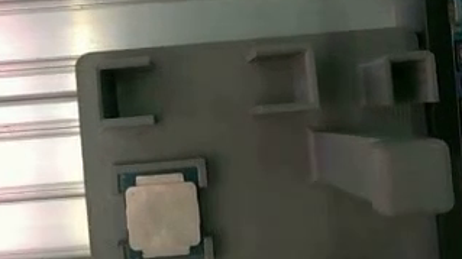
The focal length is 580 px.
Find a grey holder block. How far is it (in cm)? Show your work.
Position in the image: (400, 177)
Opposite edges: (378, 211), (383, 137)
Size in pixels = sqrt((383 - 378)^2 + (211 - 137)^2) = 74 px
Real size ≈ 2.9 cm
Depth = focal length * real size / size in pixels = 580 * 2.9 / 74 = 22.7 cm
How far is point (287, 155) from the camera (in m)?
0.357
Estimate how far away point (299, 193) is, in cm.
35.6
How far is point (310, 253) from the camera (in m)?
0.354
